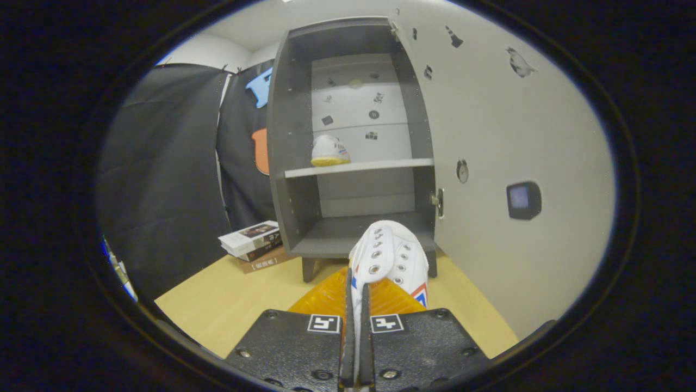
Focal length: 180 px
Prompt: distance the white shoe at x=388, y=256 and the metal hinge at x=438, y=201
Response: 24.2 cm.

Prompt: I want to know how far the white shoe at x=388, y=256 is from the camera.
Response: 13.3 cm.

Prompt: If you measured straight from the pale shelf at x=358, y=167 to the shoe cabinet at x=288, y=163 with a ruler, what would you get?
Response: 18.1 cm.

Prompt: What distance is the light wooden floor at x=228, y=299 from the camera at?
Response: 29.8 cm.

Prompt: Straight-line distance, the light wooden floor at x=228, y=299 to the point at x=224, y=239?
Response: 27.4 cm.

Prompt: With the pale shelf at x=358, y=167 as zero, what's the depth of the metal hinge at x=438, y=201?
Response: -5.6 cm.

